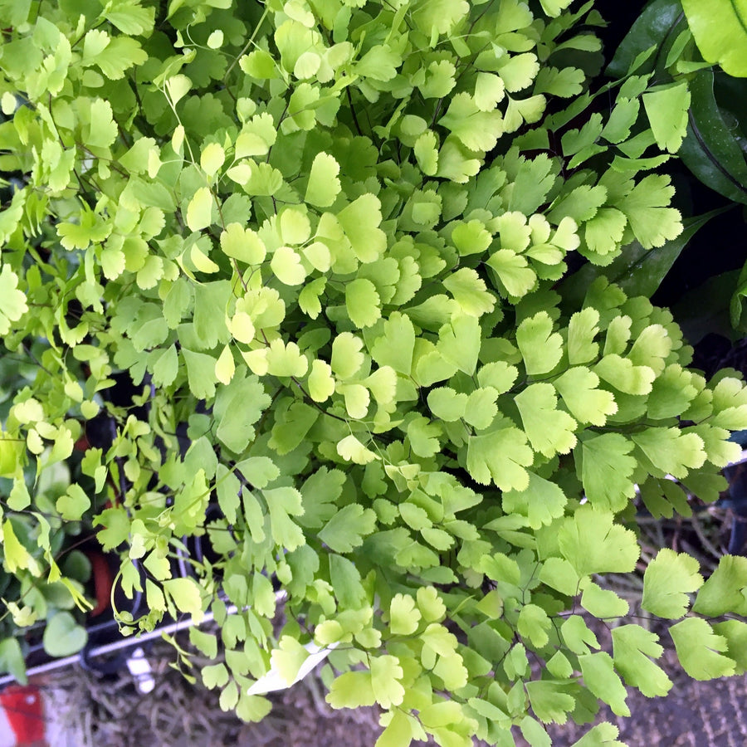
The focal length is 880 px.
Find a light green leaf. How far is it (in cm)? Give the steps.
Position in the image: (607, 470)
Endpoints: (602, 433), (613, 510)
Size in the image = √((613 - 602)² + (510 - 433)²) = 78 px
Actual size ≈ 2.0 cm
Depth = focal length × actual size / size in the image = 880 × 2.0 / 78 = 22.6 cm
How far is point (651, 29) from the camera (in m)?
0.25
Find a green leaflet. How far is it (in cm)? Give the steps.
Position in the image: (597, 543)
Endpoints: (559, 525), (637, 560)
Size in the image = √((637 - 559)² + (560 - 525)²) = 85 px
Actual size ≈ 2.1 cm
Depth = focal length × actual size / size in the image = 880 × 2.1 / 85 = 21.7 cm
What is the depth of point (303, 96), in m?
0.21
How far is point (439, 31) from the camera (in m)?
0.22
